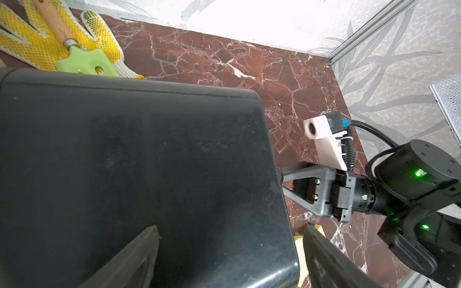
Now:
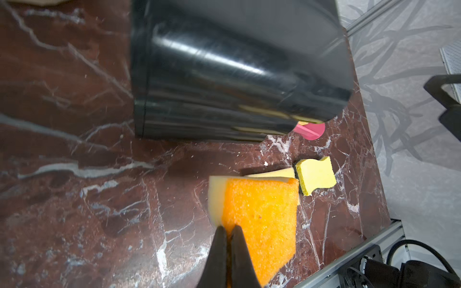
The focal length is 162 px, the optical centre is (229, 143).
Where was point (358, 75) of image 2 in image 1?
[348, 103]
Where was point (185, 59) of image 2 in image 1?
moved
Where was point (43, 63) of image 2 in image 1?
out of view
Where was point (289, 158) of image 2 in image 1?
hidden
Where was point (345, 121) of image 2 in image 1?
hidden
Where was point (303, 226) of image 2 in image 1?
out of view
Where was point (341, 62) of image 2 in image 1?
[279, 250]
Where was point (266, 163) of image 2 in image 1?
hidden
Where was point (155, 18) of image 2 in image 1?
moved
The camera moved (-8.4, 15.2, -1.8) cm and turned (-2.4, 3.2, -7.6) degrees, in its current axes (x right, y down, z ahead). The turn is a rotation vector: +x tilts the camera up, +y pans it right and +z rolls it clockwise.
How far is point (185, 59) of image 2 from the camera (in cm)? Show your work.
In image 1: it moved, so can't triangulate
Estimated depth: about 8.4 cm
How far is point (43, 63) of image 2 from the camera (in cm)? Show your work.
In image 1: out of view, so can't triangulate
Estimated depth: about 19.0 cm
